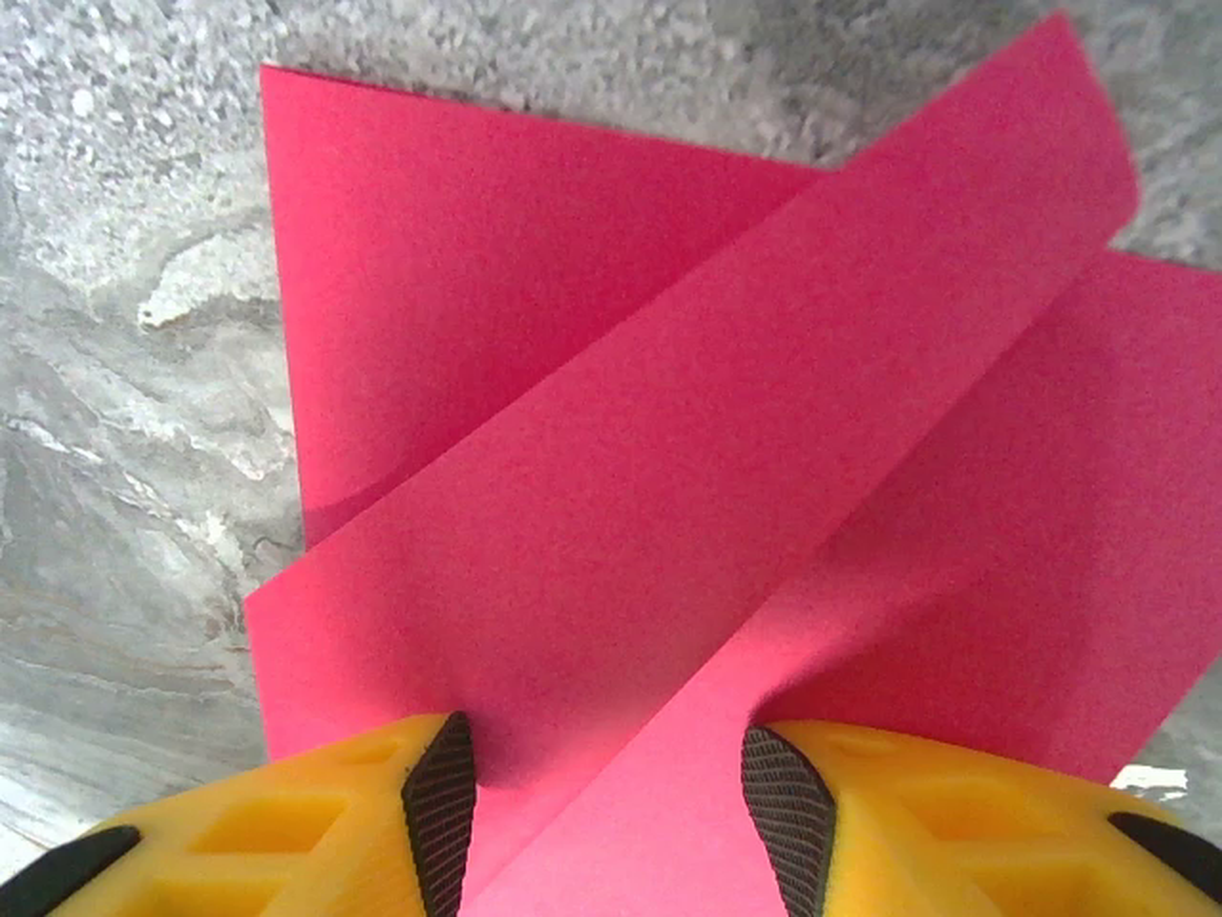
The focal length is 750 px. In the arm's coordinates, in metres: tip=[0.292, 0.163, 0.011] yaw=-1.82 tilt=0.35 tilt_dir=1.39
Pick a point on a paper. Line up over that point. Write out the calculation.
Paper: at (566, 562)
Where the gripper would land: (621, 741)
Offset right in the picture ≈ -0.005 m
Offset up in the picture ≈ 0.029 m
Picture right, in the arm's axes = (cos(yaw), sin(yaw)) = (cos(-1.82), sin(-1.82)) = (-0.247, -0.969)
Picture up, in the arm's axes = (-sin(yaw), cos(yaw)) = (0.969, -0.247)
Move = offset right * picture right + offset up * picture up = -0.005 * (-0.247, -0.969) + 0.029 * (0.969, -0.247) = (0.029, -0.002) m
Goal = tip + move = (0.292, 0.163) + (0.029, -0.002) = (0.321, 0.161) m
Length of the move = sqrt(0.029^2 + (-0.002)^2) = 0.029 m
Already lined up (within 0.02 m)? 0.029 >= 0.02, so no
